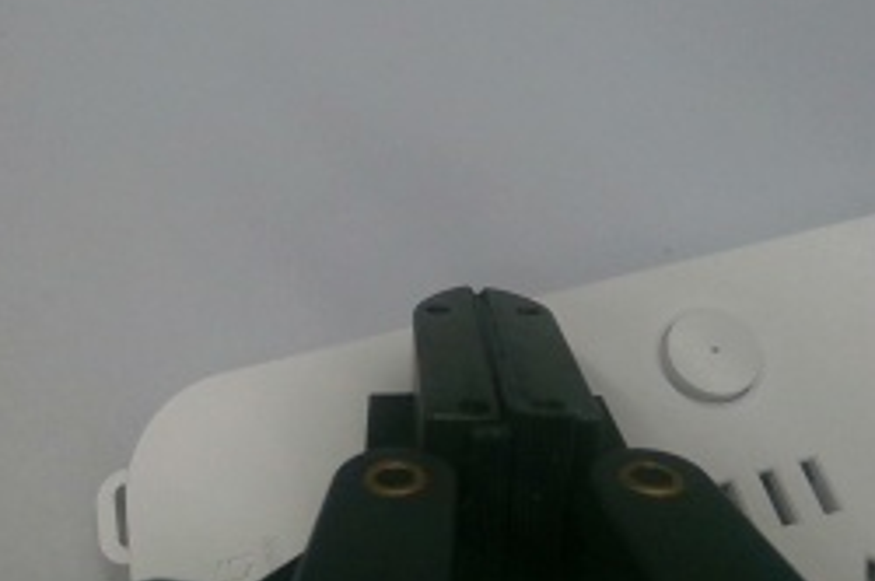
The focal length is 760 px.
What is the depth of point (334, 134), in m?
0.182
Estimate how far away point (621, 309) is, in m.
0.124
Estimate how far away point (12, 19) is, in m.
0.200
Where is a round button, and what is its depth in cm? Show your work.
Position in the image: (708, 351)
Edge pixels: (675, 322), (744, 391)
Span in pixels = sqrt((744 - 675)^2 + (391 - 322)^2) = 98 px
Physical span: about 1.4 cm
Depth = focal length * physical span / span in pixels = 760 * 1.4 / 98 = 10.9 cm
